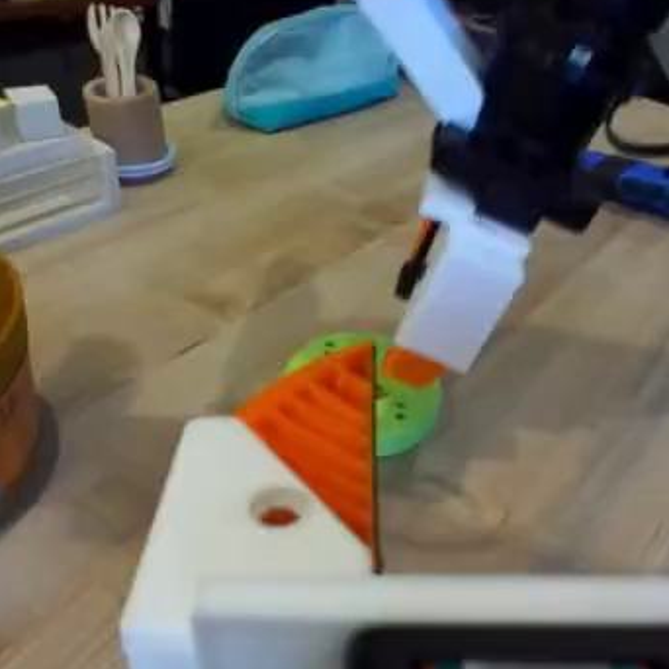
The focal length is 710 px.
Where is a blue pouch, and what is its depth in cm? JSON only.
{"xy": [313, 71], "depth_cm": 71.4}
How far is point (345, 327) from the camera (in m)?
0.47
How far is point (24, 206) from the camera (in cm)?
50.3
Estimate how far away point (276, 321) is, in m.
0.46
